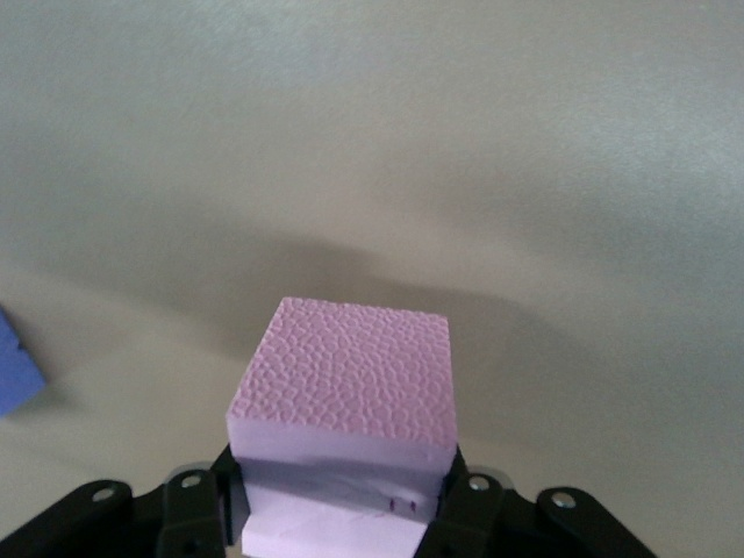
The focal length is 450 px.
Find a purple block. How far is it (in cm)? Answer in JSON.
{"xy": [342, 427], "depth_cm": 11.4}
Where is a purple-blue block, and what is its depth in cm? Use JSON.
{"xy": [21, 380], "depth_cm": 26.5}
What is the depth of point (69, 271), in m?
0.25
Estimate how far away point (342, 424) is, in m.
0.12
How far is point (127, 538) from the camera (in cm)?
10.2
